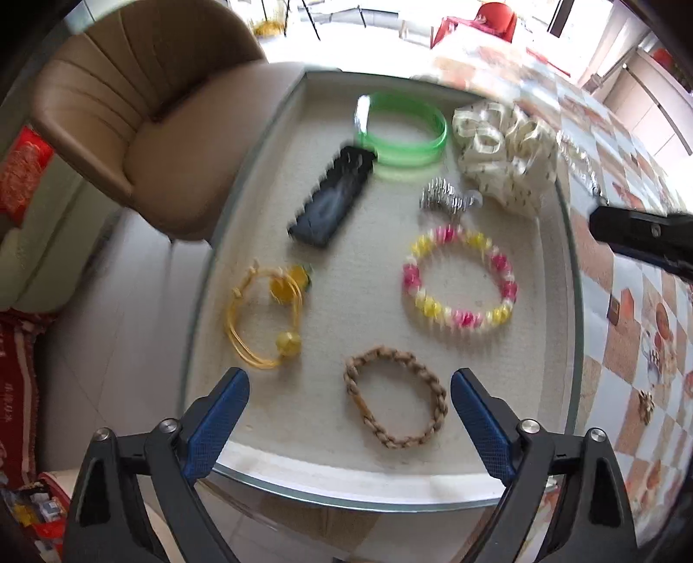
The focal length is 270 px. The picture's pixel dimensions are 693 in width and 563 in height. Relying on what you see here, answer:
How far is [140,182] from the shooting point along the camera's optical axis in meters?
0.35

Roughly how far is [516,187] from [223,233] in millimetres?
182

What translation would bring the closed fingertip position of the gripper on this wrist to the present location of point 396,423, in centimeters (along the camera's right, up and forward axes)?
(2.6, -3.5, 0.2)

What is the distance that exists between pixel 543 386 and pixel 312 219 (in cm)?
18.5

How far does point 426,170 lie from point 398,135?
4.1 cm

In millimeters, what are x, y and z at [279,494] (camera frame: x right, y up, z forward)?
(-32, -90, 94)

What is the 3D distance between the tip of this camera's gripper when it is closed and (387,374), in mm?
24

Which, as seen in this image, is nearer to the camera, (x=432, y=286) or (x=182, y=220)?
(x=432, y=286)

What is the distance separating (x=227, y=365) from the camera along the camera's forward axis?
0.461ft

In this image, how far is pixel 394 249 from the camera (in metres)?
0.16

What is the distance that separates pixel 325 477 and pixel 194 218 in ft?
1.19

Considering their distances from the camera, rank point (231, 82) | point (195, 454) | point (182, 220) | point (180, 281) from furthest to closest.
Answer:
1. point (180, 281)
2. point (231, 82)
3. point (182, 220)
4. point (195, 454)

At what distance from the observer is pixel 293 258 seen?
15.6cm

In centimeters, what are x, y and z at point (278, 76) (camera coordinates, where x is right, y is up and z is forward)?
(-14.8, 45.7, 40.2)

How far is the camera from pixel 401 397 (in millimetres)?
136

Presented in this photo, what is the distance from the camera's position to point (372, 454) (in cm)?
12.9

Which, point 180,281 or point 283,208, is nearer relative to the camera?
point 283,208

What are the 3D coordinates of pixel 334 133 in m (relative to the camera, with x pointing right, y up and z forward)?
(-0.012, 0.129, 0.184)

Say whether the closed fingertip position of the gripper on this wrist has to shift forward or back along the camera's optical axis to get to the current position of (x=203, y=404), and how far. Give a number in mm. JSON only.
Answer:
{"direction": "back", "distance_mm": 52}

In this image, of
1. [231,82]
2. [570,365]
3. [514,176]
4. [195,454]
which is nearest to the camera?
[195,454]

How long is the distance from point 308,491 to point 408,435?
0.06m

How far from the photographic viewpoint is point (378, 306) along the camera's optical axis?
14.8 centimetres

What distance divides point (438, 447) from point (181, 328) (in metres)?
0.84

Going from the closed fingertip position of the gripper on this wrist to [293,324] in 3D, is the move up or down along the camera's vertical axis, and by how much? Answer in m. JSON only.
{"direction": "up", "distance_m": 0.020}

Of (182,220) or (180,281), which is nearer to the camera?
(182,220)

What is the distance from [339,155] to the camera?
0.17 m

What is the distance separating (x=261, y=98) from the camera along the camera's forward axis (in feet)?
1.25
